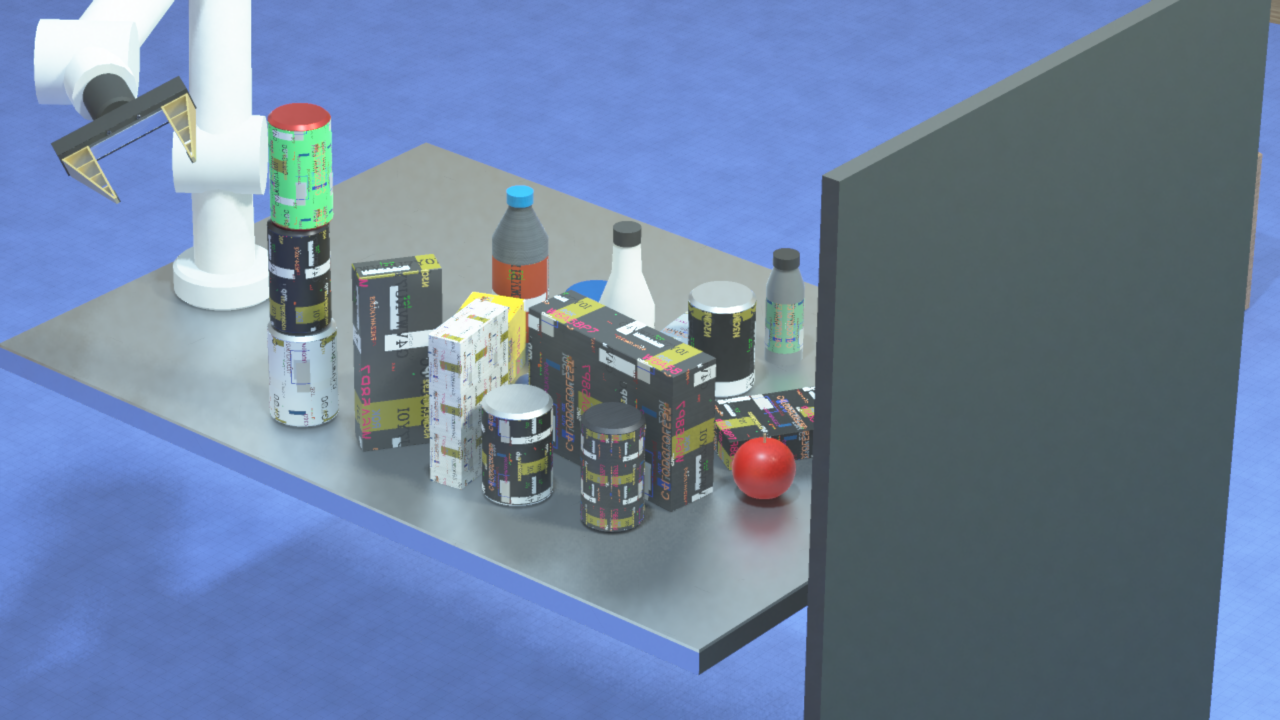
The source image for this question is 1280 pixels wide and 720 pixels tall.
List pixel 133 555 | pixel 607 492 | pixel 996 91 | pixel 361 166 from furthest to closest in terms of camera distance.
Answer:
pixel 361 166, pixel 133 555, pixel 607 492, pixel 996 91

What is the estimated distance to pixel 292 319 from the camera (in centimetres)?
452.0

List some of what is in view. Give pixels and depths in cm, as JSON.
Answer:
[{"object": "can", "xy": [517, 445], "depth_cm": 439.3}]

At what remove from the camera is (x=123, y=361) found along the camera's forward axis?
4711 millimetres

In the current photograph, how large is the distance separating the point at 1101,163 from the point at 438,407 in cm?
74.7

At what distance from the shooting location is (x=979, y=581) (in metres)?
4.253

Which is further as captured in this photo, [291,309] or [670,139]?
[670,139]

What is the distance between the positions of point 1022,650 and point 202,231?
42.67 inches

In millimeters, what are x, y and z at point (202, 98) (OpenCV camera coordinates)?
(-487, -291, 4749)

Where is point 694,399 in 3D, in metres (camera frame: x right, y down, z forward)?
(0.056, 0.041, 4.389)

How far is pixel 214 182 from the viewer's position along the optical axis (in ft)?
15.630

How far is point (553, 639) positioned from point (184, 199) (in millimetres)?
1434

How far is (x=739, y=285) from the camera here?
4.648 m

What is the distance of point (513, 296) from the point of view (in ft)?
15.422

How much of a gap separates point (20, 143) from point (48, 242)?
1.213 ft

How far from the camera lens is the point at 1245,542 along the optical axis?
18.789 ft

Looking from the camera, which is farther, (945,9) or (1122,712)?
(945,9)

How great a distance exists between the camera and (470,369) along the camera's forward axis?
441.5 cm
